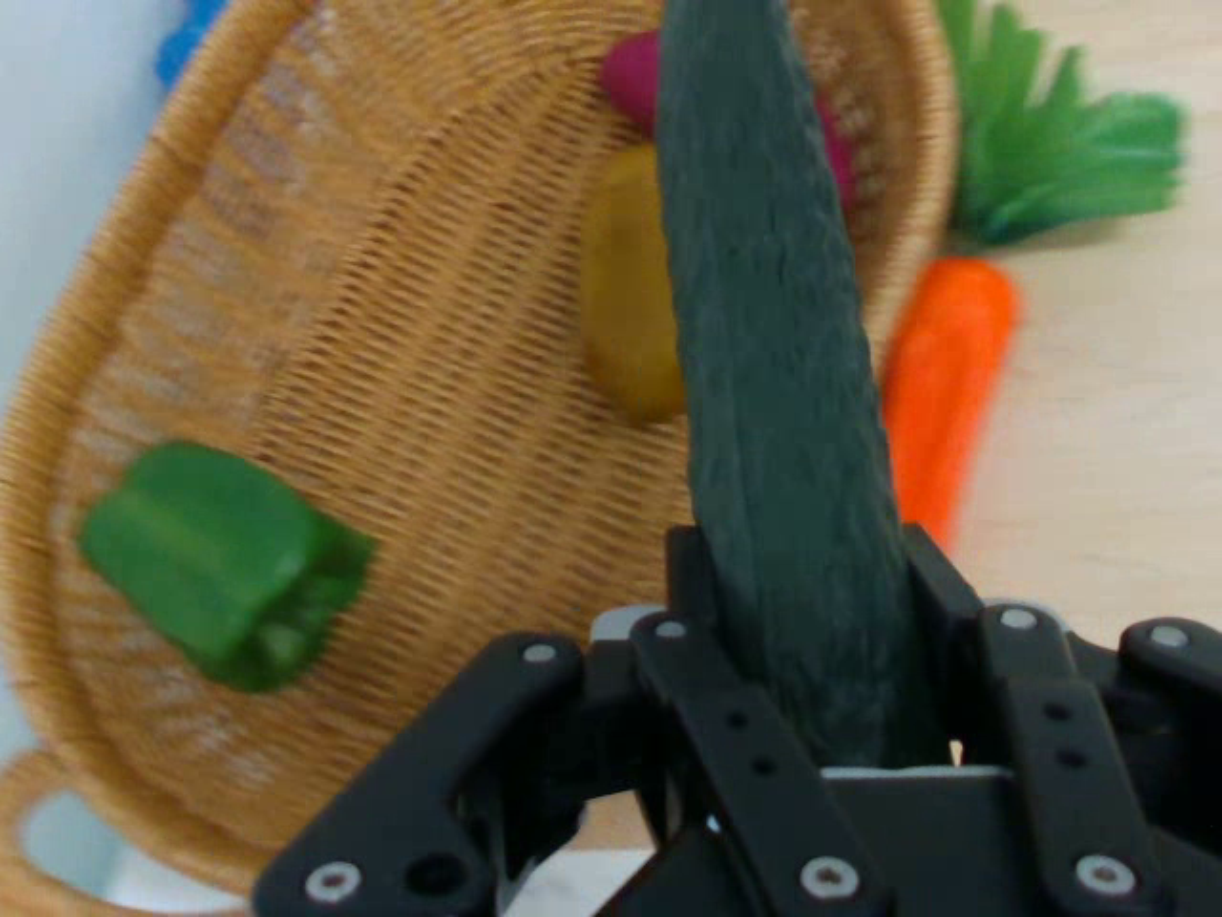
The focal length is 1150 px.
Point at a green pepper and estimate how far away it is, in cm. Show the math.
Location: (218, 558)
Endpoints: (111, 491), (329, 635)
Apparent span = sqrt((329 - 111)^2 + (635 - 491)^2) = 261 px
Actual span: about 8.4 cm
Distance = focal length * actual span / apparent span = 1150 * 8.4 / 261 = 37.0 cm
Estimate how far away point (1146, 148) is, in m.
0.39
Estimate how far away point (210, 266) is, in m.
0.43
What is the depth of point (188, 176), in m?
0.41
